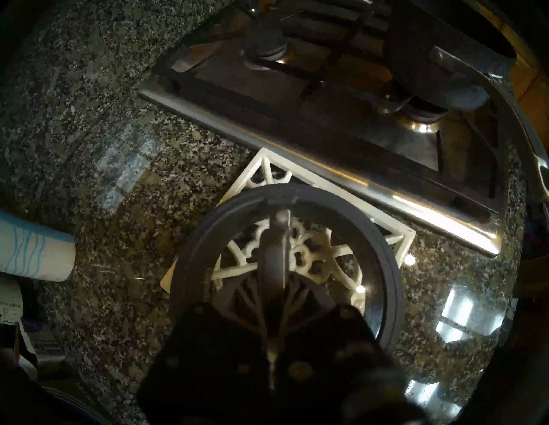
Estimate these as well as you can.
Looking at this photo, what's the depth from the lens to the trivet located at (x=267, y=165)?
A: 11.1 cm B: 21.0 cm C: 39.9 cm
B: 21.0 cm
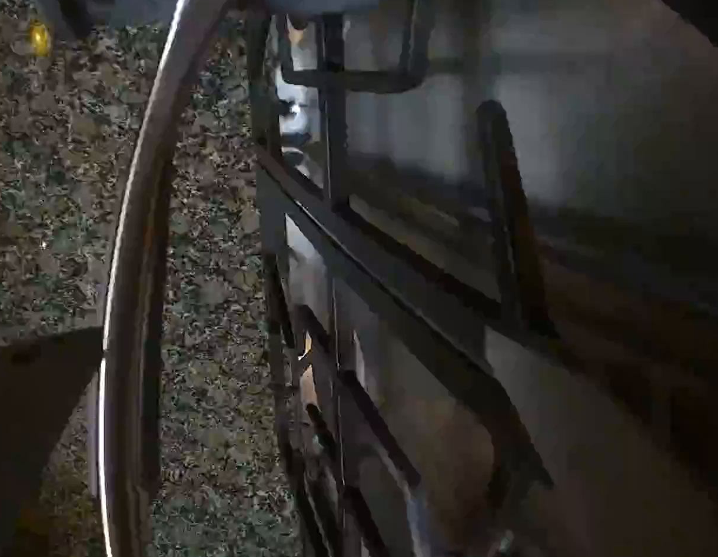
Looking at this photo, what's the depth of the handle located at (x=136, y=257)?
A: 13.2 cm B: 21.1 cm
A: 13.2 cm
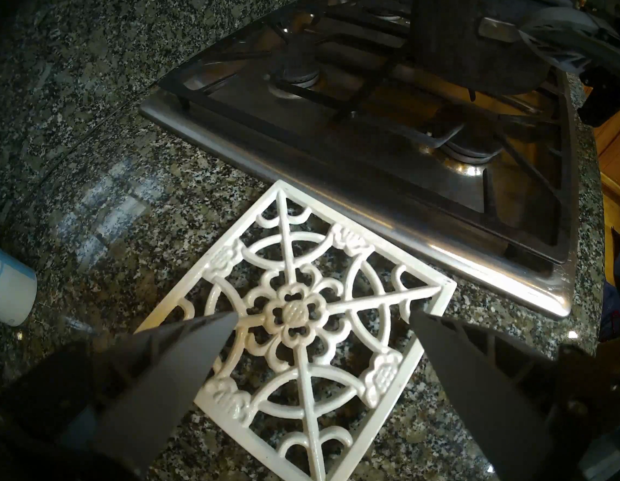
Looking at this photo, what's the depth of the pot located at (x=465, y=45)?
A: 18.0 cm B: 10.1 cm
A: 18.0 cm
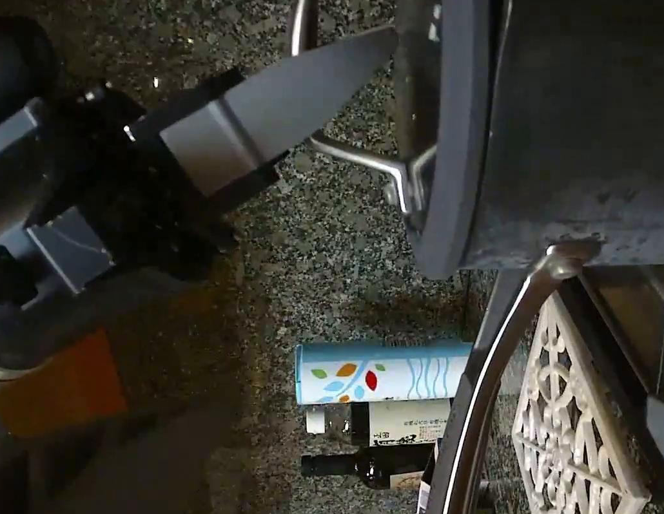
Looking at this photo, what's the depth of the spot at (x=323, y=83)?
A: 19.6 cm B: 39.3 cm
A: 19.6 cm
